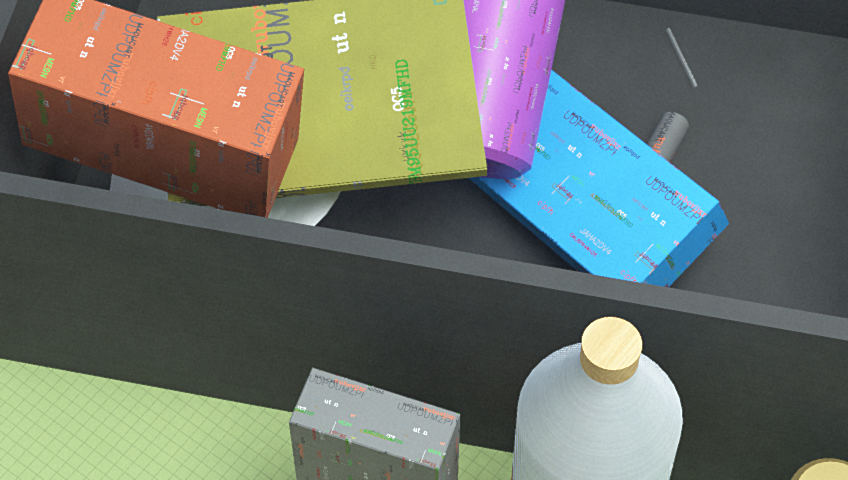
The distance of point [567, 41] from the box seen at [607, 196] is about 0.2 m.
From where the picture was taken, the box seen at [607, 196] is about 1.3 m away.
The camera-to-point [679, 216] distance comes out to 1.3 m.
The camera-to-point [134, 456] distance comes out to 1.3 m.
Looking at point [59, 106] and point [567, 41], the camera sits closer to point [59, 106].
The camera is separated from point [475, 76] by 1.3 m.
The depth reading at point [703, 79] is 1.4 m.
